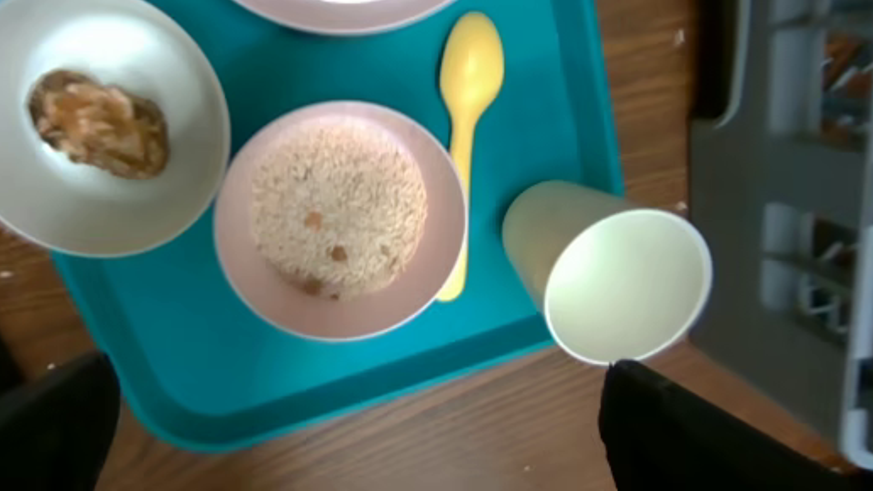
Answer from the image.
On the wrist cam picture, the round pale plate seen at (x=76, y=26) is away from where the fingers aim, vertically, by 0.029 meters up.
The horizontal offset in the image from the tool tip to the round pale plate seen at (x=76, y=26) is 0.129 meters to the left.
In the gripper's forward direction, the gap from the tips to the round pale plate seen at (x=76, y=26) measures 0.184 meters.
